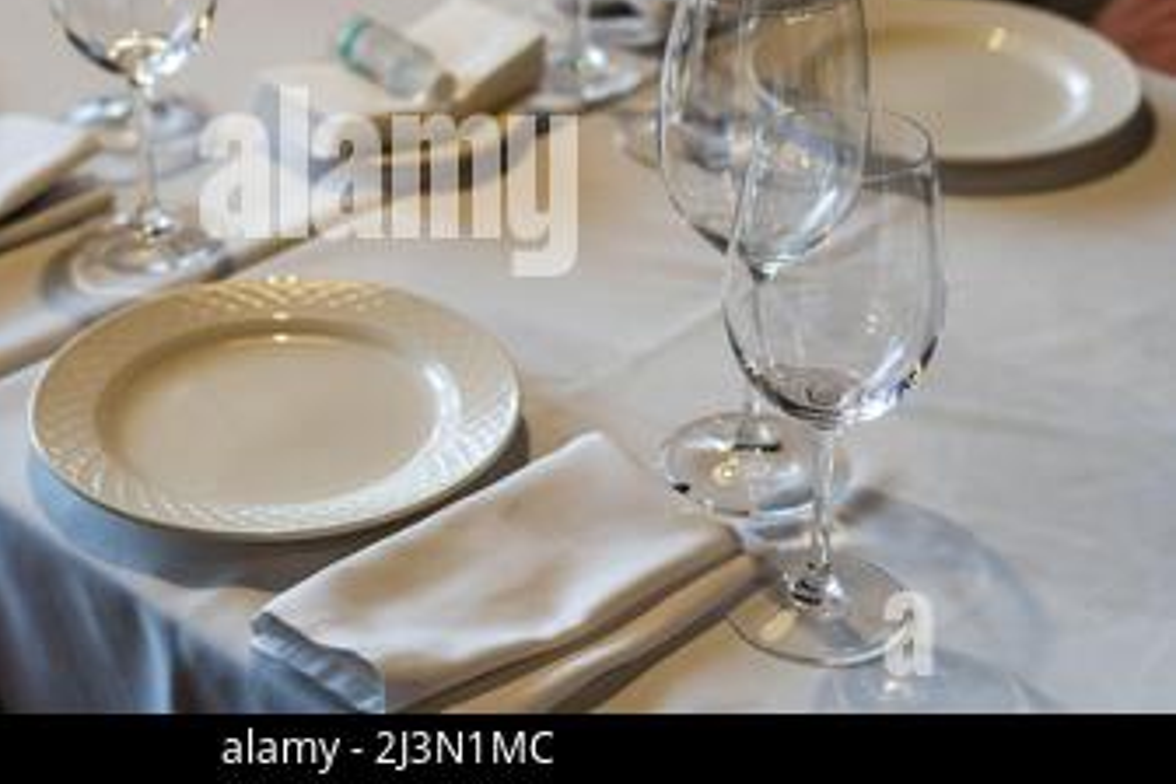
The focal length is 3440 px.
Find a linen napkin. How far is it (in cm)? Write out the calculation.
Position in the image: (509, 589)
Edge pixels: (260, 652), (729, 533)
Apparent size = √((729 − 260)² + (652 − 533)²) = 484 px
True size ≈ 18.8 cm
Distance from the camera = focal length × true size ÷ apparent size = 3440 × 18.8 ÷ 484 = 133.6 cm
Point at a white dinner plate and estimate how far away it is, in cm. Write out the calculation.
Position in the image: (274, 407)
Edge pixels: (29, 418), (516, 397)
Apparent size = √((516 − 29)² + (418 − 397)²) = 487 px
True size ≈ 20.9 cm
Distance from the camera = focal length × true size ÷ apparent size = 3440 × 20.9 ÷ 487 = 147.6 cm
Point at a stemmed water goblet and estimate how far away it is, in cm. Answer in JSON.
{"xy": [708, 166], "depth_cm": 149.0}
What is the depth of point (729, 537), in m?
1.368
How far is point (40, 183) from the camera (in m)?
1.648
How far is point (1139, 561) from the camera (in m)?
1.379
